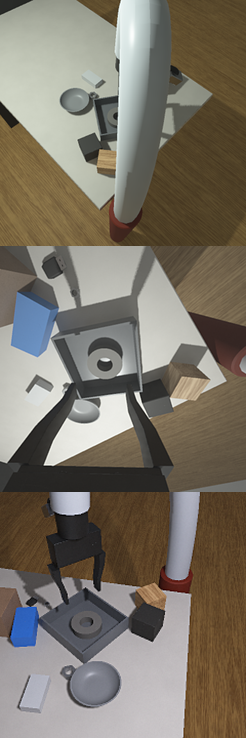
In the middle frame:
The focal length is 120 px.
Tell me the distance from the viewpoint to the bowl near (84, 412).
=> around 33.9 centimetres
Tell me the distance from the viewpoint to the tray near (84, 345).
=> around 23.0 centimetres
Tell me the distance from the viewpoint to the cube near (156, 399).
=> around 25.0 centimetres
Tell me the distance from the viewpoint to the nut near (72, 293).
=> around 18.2 centimetres
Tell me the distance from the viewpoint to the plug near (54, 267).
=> around 15.9 centimetres
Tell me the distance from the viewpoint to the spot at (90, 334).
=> around 22.0 centimetres
